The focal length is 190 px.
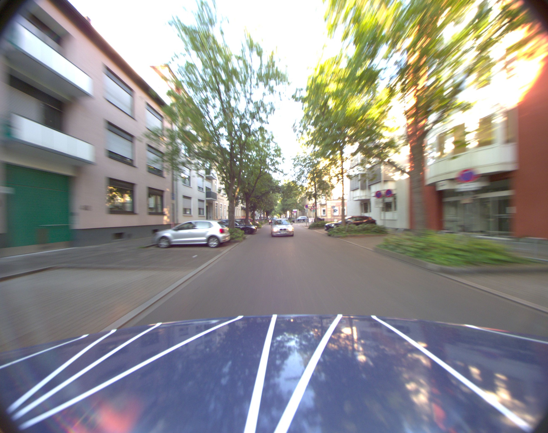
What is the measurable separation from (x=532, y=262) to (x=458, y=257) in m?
3.22

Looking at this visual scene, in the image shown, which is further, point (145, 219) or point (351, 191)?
point (351, 191)

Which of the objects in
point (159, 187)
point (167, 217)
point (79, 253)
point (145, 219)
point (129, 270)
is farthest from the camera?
point (167, 217)

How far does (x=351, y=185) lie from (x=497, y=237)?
48.1ft

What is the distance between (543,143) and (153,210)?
21786 mm

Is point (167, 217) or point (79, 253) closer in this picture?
point (79, 253)

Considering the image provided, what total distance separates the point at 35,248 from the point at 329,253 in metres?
11.7

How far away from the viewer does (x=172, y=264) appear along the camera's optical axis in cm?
678

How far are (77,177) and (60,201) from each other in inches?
49.2

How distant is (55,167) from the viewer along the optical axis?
26.1ft

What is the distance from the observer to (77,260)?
700 centimetres

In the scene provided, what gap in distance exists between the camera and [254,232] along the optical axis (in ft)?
57.9

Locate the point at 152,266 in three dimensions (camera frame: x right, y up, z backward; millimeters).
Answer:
(-4178, -1621, -6556)

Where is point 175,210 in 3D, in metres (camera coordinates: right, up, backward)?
(-8.80, 0.74, -17.02)

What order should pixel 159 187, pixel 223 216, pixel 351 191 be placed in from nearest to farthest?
1. pixel 159 187
2. pixel 351 191
3. pixel 223 216

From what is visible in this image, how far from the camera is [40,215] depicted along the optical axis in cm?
755

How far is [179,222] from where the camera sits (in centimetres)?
1764

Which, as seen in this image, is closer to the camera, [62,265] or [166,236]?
[62,265]

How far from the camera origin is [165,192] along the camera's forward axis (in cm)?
1547

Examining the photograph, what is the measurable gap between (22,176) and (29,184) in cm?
32

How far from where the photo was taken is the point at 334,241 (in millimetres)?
12585

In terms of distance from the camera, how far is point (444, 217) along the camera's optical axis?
1317 cm

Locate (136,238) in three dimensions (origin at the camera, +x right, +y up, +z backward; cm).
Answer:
(-881, -128, -1228)
